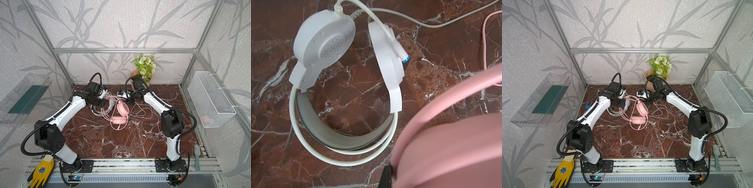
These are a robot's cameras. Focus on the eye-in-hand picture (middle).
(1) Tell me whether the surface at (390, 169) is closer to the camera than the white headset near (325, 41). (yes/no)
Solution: Yes.
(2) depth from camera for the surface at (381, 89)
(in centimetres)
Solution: Approximately 26.2cm.
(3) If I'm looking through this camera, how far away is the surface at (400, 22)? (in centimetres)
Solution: Approximately 26.3cm.
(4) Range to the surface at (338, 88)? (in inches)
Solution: Approximately 10.8in.
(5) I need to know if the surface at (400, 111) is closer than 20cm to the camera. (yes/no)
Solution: No.
